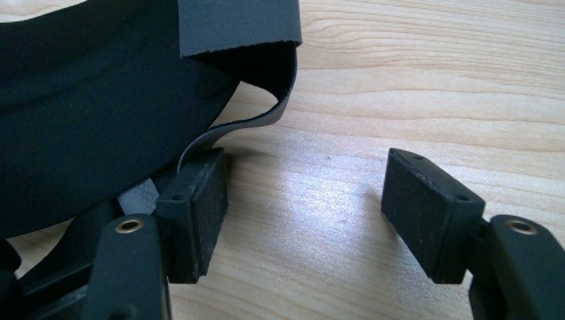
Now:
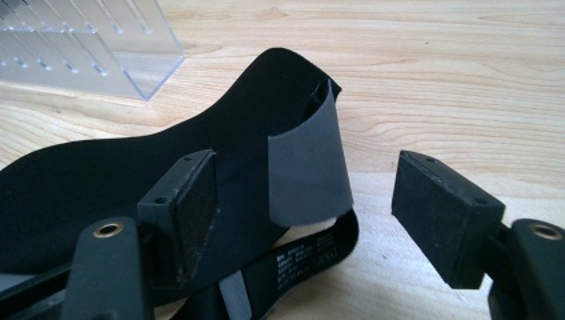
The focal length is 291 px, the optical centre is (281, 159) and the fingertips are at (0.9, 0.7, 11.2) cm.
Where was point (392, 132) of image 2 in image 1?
[333, 29]
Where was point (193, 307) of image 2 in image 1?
[81, 231]
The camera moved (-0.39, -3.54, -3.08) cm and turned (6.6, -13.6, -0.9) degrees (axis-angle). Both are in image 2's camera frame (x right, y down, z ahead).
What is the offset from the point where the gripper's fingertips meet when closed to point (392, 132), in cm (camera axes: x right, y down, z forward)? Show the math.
In image 1: (333, 29)
Lens distortion: small
Without the rotation = (333, 29) rotated by (-6.6, 13.6, 0.9) degrees = (407, 61)
Shift in y = 61 - 132 = -71 px
Pixels from centre = 61 - 159 = -98 px
Depth = (focal length * move down - pixels from centre * move ahead) / shift = (291 * (-3.54) - (-98) * (-3.08)) / (-71) = (-1030.14 - 301.84) / (-71) = -1331.98 / (-71) = 18.8 cm
Right of the camera = (x - centre x) * depth / focal length = (392 - 281) * 18.8 / 291 = 7.2 cm
Down from the camera = (y - centre y) * depth / focal length = (132 - 159) * 18.8 / 291 = -1.7 cm
From the fingertips = (right, down, depth) - fingertips = (7.2, -1.7, 18.8) - (0.9, 0.7, 11.2) = (6.3, -2.4, 7.6) cm
Between the fingers? no
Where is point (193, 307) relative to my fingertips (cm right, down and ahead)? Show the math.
In image 1: (81, 231)
Lens distortion: small
Without the rotation = (81, 231) rotated by (-6.6, 13.6, 0.9) degrees = (164, 254)
Shift in y = 254 - 307 = -53 px
Pixels from centre = 254 - 159 = 95 px
Depth = (focal length * move down - pixels from centre * move ahead) / shift = (291 * (-3.54) - 95 * (-3.08)) / (-53) = (-1030.14 - (-292.6)) / (-53) = -737.54 / (-53) = 13.9 cm
Right of the camera = (x - centre x) * depth / focal length = (193 - 281) * 13.9 / 291 = -4.2 cm
Down from the camera = (y - centre y) * depth / focal length = (307 - 159) * 13.9 / 291 = 7.1 cm
From the fingertips = (right, down, depth) - fingertips = (-4.2, 7.1, 13.9) - (0.9, 0.7, 11.2) = (-5.1, 6.4, 2.7) cm
Between the fingers? no
